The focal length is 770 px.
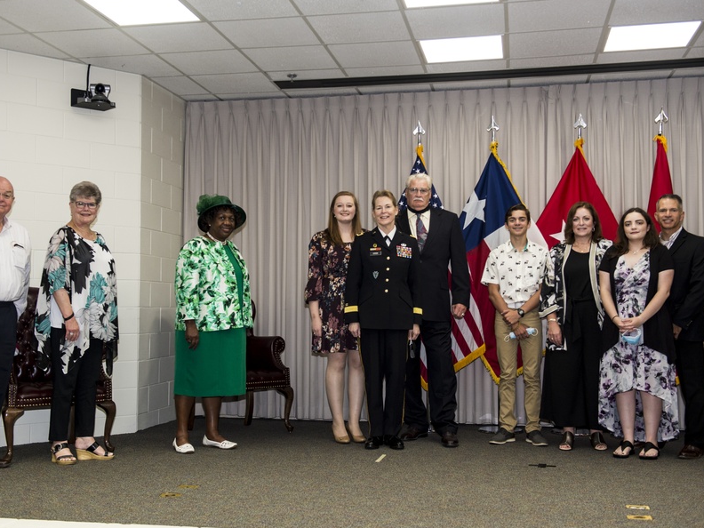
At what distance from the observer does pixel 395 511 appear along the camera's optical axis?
3177 millimetres

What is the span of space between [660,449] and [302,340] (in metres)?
2.89

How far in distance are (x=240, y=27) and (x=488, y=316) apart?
2.78 metres

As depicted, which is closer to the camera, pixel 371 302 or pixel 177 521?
pixel 177 521

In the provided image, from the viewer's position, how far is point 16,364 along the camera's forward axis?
4696 millimetres

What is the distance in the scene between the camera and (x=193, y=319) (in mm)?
4604

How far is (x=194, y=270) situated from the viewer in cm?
461

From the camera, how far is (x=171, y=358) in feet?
20.8

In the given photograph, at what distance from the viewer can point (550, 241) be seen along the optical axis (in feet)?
19.6

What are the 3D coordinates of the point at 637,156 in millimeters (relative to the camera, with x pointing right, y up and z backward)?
(2232, 844, -6091)

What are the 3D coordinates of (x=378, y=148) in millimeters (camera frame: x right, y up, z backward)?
(220, 973, -6494)

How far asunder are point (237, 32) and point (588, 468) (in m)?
3.44

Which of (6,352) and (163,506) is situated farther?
(6,352)

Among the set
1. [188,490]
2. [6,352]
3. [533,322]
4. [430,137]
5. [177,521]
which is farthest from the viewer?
[430,137]

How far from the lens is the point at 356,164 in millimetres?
6502

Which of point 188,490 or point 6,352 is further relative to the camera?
point 6,352

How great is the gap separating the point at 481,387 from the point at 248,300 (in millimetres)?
2229

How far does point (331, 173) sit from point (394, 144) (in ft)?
1.92

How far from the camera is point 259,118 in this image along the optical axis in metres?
6.70

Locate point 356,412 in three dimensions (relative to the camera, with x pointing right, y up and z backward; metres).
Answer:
(0.03, -0.96, -4.99)

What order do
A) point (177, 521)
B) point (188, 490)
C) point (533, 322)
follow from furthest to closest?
1. point (533, 322)
2. point (188, 490)
3. point (177, 521)

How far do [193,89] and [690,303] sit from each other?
413 cm

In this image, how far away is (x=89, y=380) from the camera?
14.6ft
